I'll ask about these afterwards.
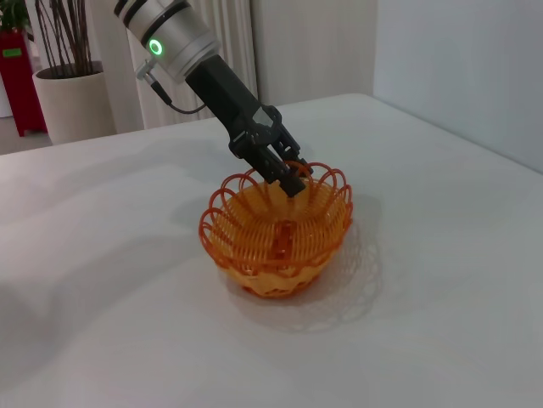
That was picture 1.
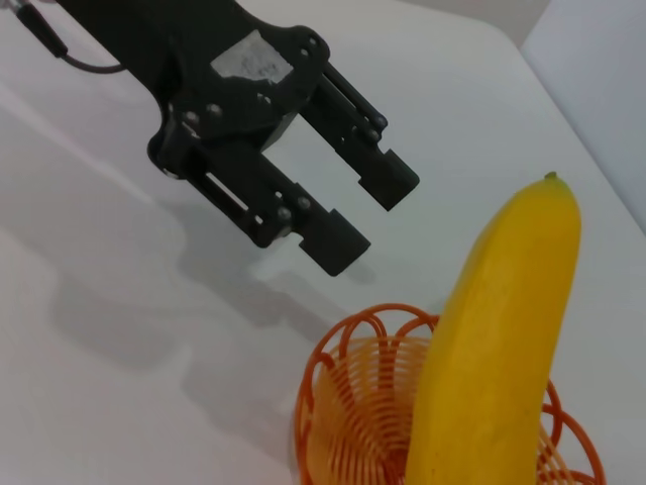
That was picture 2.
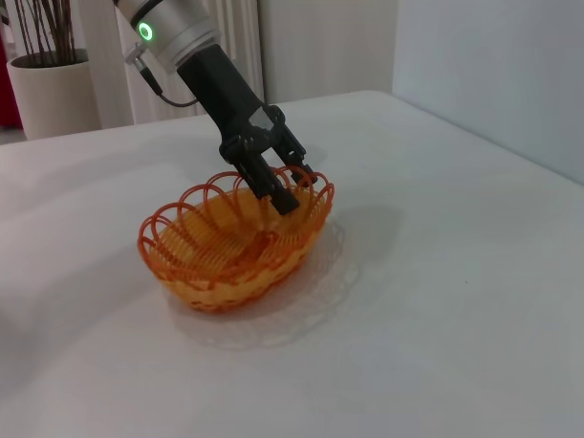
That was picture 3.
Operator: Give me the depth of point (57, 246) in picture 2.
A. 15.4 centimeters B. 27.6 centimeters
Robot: B
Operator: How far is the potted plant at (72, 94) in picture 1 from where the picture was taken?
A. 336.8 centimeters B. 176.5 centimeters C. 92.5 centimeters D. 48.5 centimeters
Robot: B
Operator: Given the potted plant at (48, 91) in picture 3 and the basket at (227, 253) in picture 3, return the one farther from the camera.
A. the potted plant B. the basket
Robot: A
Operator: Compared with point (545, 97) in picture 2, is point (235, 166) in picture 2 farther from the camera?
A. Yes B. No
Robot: B
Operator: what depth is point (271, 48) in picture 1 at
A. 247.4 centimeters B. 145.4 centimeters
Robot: B
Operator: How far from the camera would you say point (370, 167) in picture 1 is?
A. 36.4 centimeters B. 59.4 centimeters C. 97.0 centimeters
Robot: B
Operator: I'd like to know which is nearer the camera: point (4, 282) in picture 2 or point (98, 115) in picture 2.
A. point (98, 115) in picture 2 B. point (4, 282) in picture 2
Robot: B
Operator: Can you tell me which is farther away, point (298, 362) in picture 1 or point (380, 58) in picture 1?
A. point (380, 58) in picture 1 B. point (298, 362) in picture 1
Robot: A
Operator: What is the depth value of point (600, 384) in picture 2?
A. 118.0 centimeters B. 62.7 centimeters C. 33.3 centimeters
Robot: C
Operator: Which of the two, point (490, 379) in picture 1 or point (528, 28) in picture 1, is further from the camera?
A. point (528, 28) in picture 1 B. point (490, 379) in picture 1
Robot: A
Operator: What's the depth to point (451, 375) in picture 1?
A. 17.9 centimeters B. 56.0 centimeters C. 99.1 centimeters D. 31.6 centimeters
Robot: D
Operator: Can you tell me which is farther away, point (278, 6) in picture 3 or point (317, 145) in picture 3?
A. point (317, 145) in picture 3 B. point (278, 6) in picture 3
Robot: B
